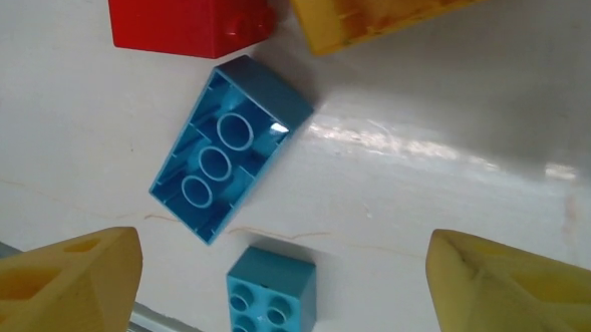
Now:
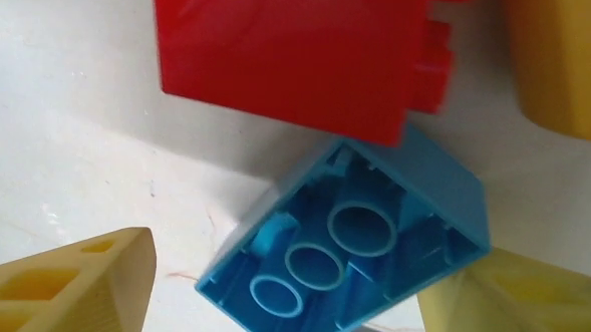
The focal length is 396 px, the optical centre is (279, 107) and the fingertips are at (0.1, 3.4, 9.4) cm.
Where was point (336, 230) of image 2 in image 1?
[223, 135]
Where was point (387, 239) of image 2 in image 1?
[248, 136]
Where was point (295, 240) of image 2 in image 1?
[202, 146]
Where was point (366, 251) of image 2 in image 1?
[239, 146]
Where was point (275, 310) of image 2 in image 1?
[197, 203]
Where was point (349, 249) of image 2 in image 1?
[231, 146]
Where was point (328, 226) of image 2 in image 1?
[218, 132]
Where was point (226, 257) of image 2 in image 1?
[165, 163]
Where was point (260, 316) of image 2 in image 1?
[189, 209]
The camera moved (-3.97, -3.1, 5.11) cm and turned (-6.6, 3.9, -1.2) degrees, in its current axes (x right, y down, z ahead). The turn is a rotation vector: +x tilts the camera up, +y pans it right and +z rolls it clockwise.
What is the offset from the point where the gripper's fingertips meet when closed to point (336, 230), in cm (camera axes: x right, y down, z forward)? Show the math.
In image 1: (223, 135)
Lens distortion: small
Without the rotation = (223, 135) rotated by (6.6, -3.9, 1.2) degrees = (195, 88)
Disparity in y = 88 - 230 = -142 px
Pixels from centre = 88 - 107 = -19 px
Depth = (focal length * move down - pixels from centre * move ahead) / disparity = (396 * (-3.1) - (-19) * 5.11) / (-142) = (-1227.6 - (-97.09)) / (-142) = -1130.51 / (-142) = 8.0 cm
Right of the camera = (x - centre x) * depth / focal length = (336 - 279) * 8.0 / 396 = 1.2 cm
Down from the camera = (y - centre y) * depth / focal length = (230 - 107) * 8.0 / 396 = 2.5 cm
Offset = (right, down, depth) - fingertips = (1.2, 2.5, 8.0) - (0.1, 3.4, 9.4) = (1.1, -0.9, -1.4) cm
Is that point where the fingertips would close? maybe
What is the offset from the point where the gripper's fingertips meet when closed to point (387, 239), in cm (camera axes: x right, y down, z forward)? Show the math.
In image 1: (248, 136)
Lens distortion: small
Without the rotation = (248, 136) rotated by (6.6, -3.9, 1.2) degrees = (221, 89)
Disparity in x = 221 - 387 = -166 px
Pixels from centre = 221 - 279 = -58 px
Depth = (focal length * move right - pixels from centre * move ahead) / disparity = (396 * (-3.97) - (-58) * 5.11) / (-166) = (-1572.12 - (-296.38)) / (-166) = -1275.74 / (-166) = 7.7 cm
Right of the camera = (x - centre x) * depth / focal length = (387 - 279) * 7.7 / 396 = 2.1 cm
Down from the camera = (y - centre y) * depth / focal length = (239 - 107) * 7.7 / 396 = 2.6 cm
Offset = (right, down, depth) - fingertips = (2.1, 2.6, 7.7) - (0.1, 3.4, 9.4) = (2.0, -0.8, -1.7) cm
Is that point where the fingertips would close? maybe
